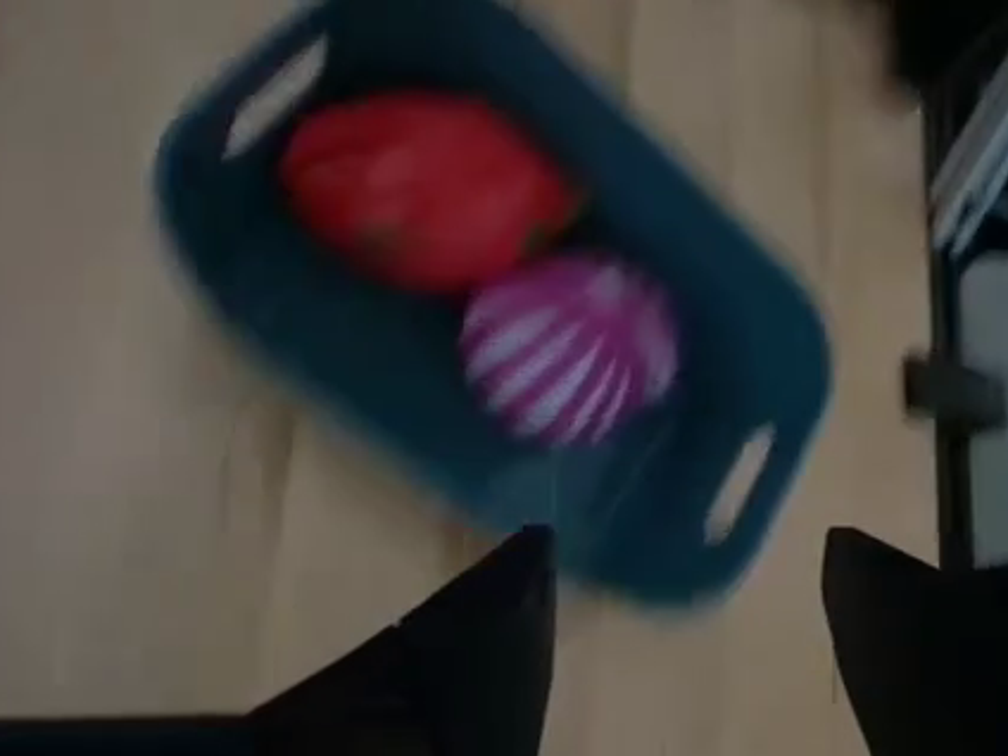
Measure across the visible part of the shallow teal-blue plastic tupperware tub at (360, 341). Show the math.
Physical size ≈ 15.4 cm
Opposite edges: (244, 57), (768, 523)
Apparent size = √((768 − 244)² + (523 − 57)²) = 701 px
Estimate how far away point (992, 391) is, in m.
0.32
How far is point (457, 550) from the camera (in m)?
0.21
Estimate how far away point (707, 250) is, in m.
0.21
